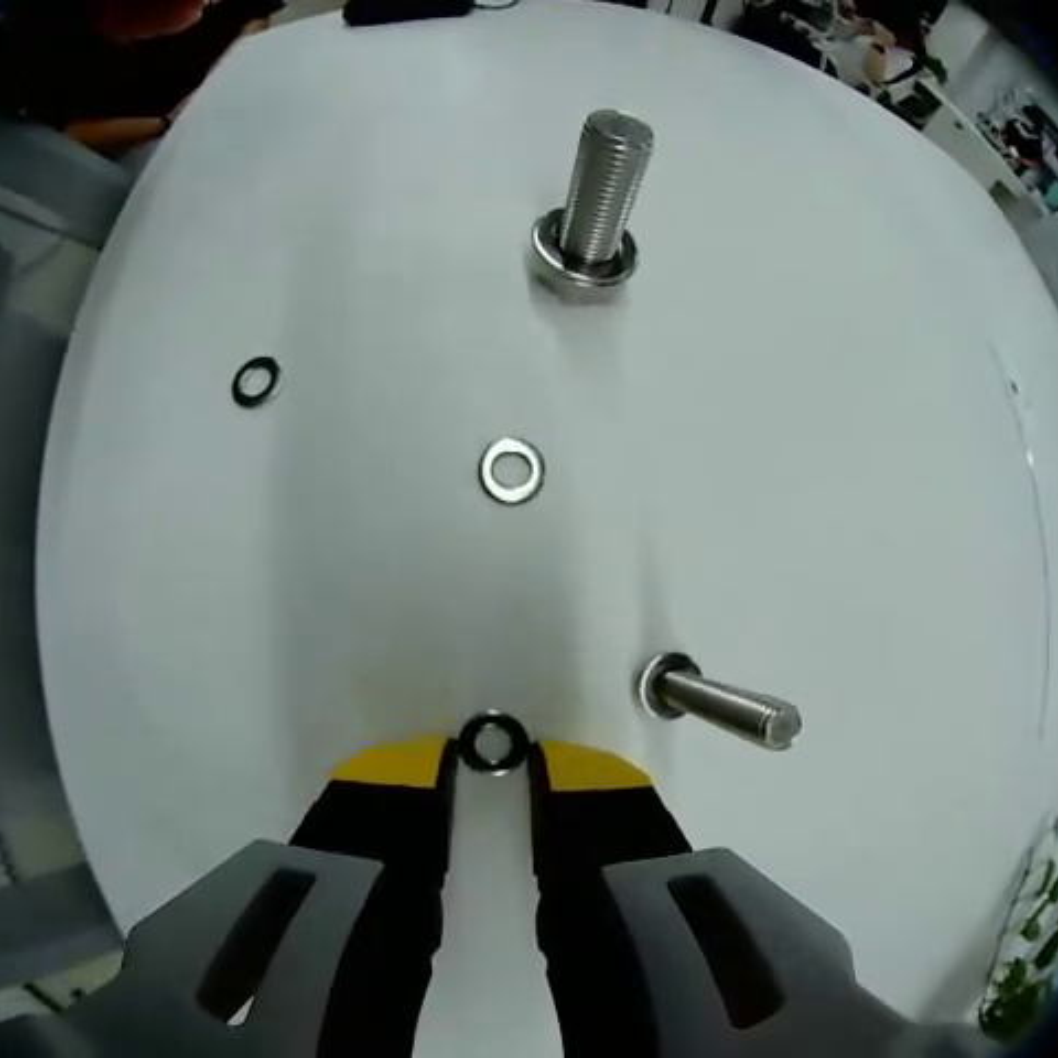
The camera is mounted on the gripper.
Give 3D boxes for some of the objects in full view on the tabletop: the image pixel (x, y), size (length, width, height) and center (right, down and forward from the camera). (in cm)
silver metal bolt: [671, 686], [1.7, 1.3, 5.9], [4.1, 3.8, 9.7] cm

